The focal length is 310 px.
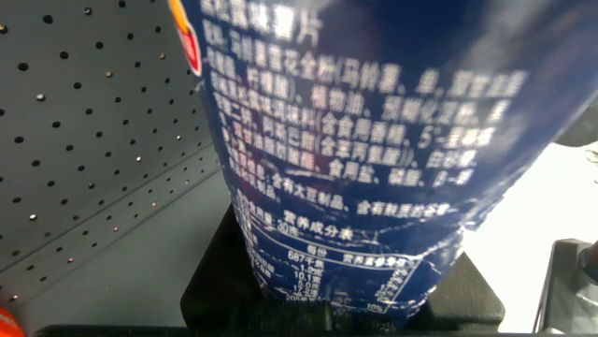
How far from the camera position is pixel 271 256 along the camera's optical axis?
0.064 meters

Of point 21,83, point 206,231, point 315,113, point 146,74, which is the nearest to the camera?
point 315,113

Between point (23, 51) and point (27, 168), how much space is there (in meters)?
0.088

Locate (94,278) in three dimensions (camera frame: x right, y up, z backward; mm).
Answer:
(-209, -111, -317)

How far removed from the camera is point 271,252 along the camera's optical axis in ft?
0.207

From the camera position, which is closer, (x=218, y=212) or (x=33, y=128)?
(x=33, y=128)

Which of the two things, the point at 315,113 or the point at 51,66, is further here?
the point at 51,66

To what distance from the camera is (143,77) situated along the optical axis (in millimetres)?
277

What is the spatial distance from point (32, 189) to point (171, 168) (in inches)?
5.45

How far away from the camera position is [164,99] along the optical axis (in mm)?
310

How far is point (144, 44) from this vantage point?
0.262 metres

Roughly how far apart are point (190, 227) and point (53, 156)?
0.167m

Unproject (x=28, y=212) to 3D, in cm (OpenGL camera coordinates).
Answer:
(-22.1, -3.4, -25.3)

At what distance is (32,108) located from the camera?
0.715 ft

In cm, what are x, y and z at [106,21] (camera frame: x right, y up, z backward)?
(-14.2, 11.1, -22.8)

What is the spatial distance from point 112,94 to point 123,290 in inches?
7.68

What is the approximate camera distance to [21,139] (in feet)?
0.741

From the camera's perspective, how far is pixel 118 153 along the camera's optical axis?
297mm

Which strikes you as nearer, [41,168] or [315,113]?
[315,113]

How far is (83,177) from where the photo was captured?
278 mm

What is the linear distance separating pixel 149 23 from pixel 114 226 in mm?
214

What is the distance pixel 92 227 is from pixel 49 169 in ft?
0.289

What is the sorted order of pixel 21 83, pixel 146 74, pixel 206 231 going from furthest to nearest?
1. pixel 206 231
2. pixel 146 74
3. pixel 21 83
